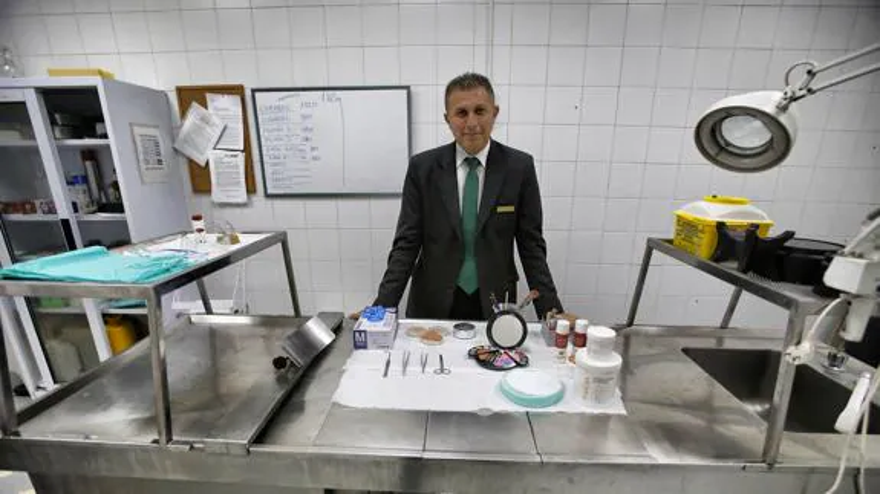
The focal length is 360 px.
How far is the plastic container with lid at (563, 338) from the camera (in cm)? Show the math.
Edge pixels: (562, 318), (561, 362)
Physical size ≈ 12.6 cm
Apparent size = sqrt((562 - 561)^2 + (362 - 318)^2) = 44 px
Depth = focal length * physical size / apparent size = 360 * 12.6 / 44 = 103.1 cm
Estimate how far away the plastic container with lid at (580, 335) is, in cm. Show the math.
Edge pixels: (582, 318), (577, 348)
Physical size ≈ 8.3 cm
Apparent size = sqrt((582 - 577)^2 + (348 - 318)^2) = 30 px
Depth = focal length * physical size / apparent size = 360 * 8.3 / 30 = 99.6 cm
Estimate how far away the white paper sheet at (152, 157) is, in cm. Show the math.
Edge pixels: (145, 124), (155, 183)
Physical size ≈ 34.4 cm
Apparent size = sqrt((155 - 145)^2 + (183 - 124)^2) = 60 px
Depth = focal length * physical size / apparent size = 360 * 34.4 / 60 = 206.4 cm
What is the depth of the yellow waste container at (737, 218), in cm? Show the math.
Edge pixels: (674, 245), (760, 209)
Physical size ≈ 23.6 cm
Apparent size = sqrt((760 - 674)^2 + (245 - 209)^2) = 93 px
Depth = focal length * physical size / apparent size = 360 * 23.6 / 93 = 91.4 cm
